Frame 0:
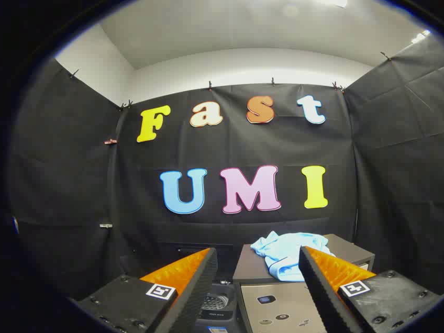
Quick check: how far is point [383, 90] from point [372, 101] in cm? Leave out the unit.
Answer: 13.2
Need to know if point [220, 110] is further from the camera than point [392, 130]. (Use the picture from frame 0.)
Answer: yes
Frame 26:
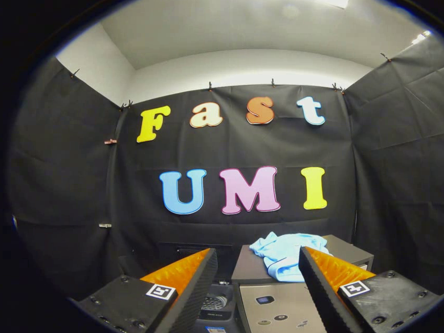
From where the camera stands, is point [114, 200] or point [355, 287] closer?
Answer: point [355, 287]
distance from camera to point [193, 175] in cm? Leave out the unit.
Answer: 107.1
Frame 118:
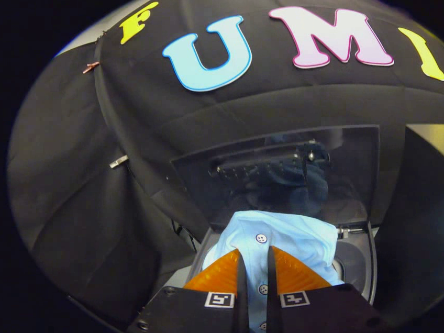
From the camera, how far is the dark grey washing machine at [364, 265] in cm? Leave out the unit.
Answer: 15.2
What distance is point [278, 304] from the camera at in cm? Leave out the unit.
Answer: 5.1
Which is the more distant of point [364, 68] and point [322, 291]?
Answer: point [364, 68]
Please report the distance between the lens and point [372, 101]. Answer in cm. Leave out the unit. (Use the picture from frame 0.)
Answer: 70.3
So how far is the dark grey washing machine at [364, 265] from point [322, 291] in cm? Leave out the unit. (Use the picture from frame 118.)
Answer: 22.8
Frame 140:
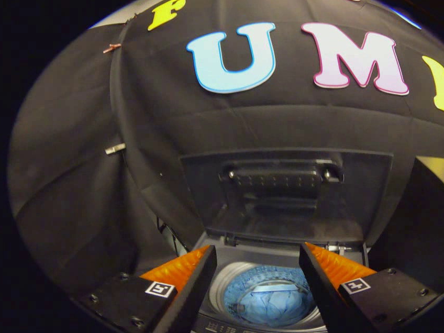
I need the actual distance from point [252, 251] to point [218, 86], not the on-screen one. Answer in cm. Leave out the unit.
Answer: 54.4
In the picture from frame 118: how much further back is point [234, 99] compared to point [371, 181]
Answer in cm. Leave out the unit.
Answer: 32.8
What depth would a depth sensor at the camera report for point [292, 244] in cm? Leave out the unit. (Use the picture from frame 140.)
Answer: 26.6
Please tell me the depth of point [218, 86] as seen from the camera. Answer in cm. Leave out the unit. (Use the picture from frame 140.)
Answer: 51.5
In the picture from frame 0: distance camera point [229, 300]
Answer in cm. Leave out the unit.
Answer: 44.3
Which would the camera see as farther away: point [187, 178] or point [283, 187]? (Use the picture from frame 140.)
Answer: point [187, 178]
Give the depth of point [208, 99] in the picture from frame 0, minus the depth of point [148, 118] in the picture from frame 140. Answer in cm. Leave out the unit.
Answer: 53.6
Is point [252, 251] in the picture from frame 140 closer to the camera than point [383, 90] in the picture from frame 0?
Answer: yes
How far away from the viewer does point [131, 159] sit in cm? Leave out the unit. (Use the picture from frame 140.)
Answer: 81.9
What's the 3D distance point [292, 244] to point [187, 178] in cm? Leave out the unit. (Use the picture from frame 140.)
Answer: 23.8
